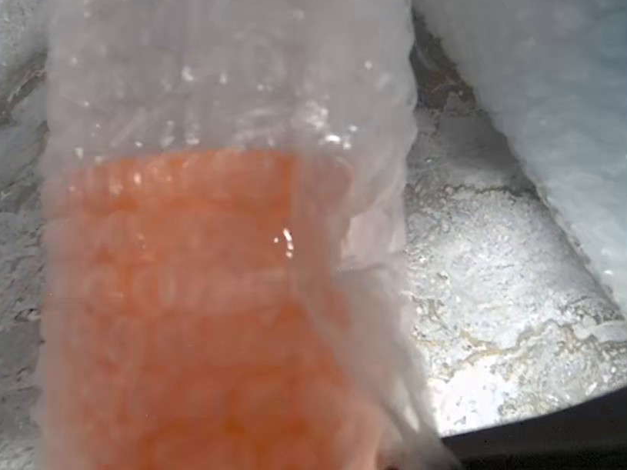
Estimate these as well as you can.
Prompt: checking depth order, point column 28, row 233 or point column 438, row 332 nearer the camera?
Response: point column 28, row 233

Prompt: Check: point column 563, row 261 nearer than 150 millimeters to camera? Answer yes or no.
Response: no

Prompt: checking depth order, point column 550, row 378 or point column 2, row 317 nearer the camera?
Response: point column 2, row 317

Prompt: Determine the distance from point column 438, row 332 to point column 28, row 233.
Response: 147 millimeters

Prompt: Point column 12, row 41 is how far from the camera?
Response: 167 millimeters

